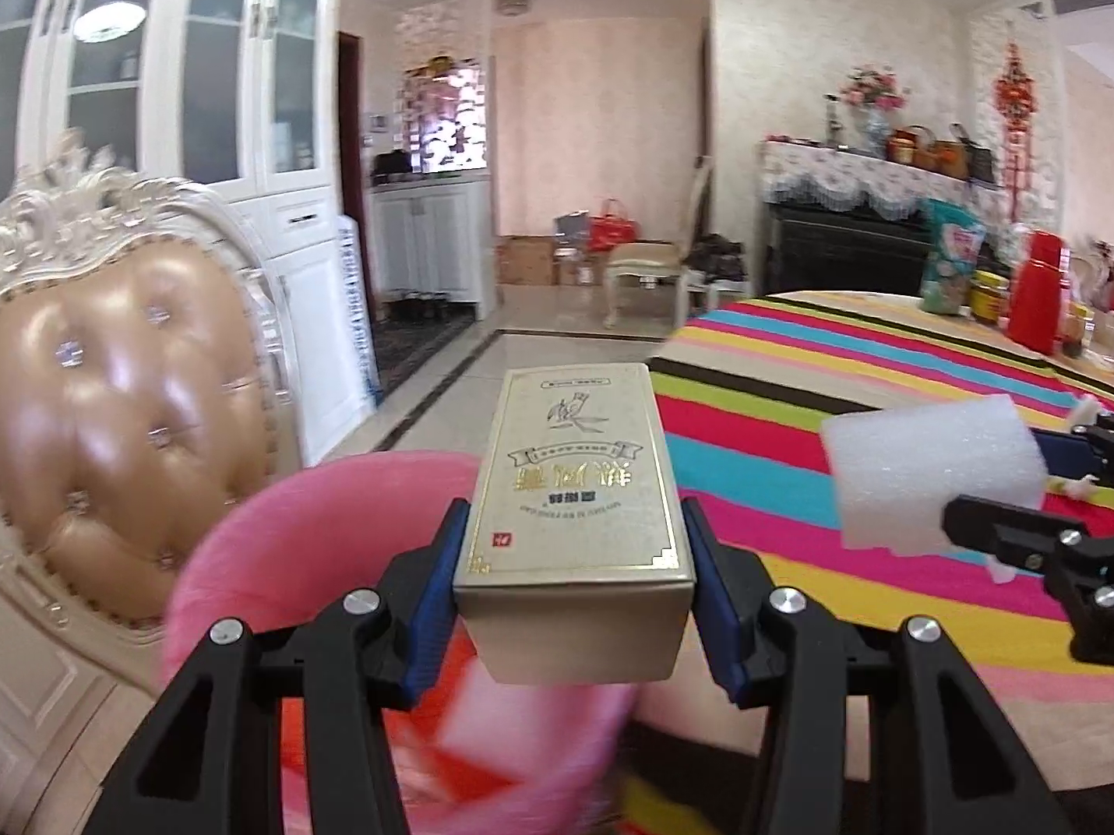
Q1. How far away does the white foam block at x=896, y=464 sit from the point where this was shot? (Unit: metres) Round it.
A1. About 0.14 metres.

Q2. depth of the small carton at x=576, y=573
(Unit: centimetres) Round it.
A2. About 10 centimetres.

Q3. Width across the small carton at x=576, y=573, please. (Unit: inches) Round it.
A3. About 2 inches.

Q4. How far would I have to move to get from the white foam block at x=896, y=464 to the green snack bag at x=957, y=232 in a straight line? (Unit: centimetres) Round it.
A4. About 92 centimetres.

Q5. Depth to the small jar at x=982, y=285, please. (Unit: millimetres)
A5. About 721 millimetres.

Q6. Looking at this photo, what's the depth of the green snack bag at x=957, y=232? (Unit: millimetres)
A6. About 699 millimetres.

